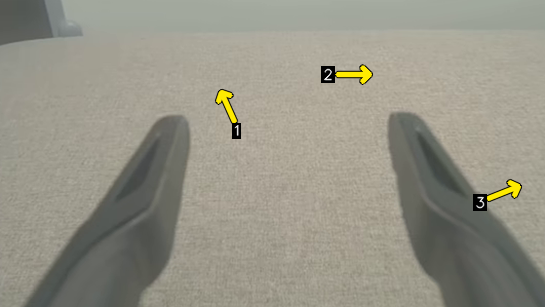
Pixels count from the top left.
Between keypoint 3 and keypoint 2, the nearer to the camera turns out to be keypoint 3.
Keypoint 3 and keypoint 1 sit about 233 mm from each other.
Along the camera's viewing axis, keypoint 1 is 416 mm out.
